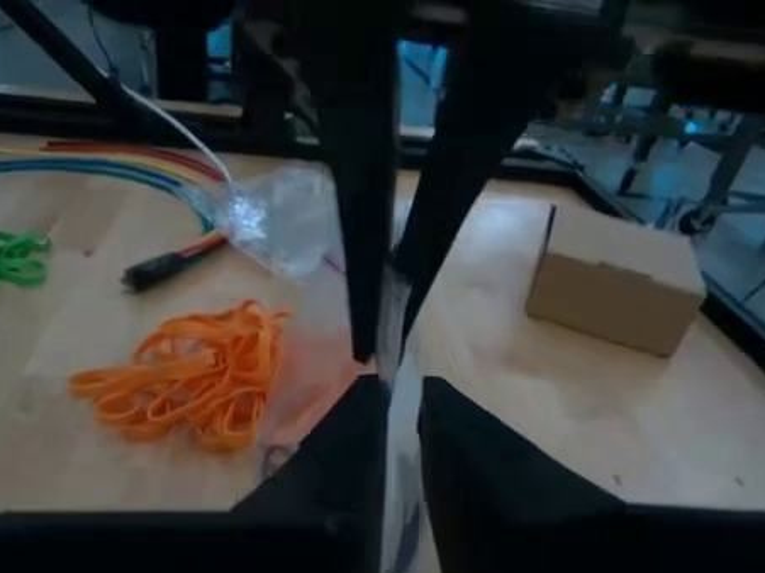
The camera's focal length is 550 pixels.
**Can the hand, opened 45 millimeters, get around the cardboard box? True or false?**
False

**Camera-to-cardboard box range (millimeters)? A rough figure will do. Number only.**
368

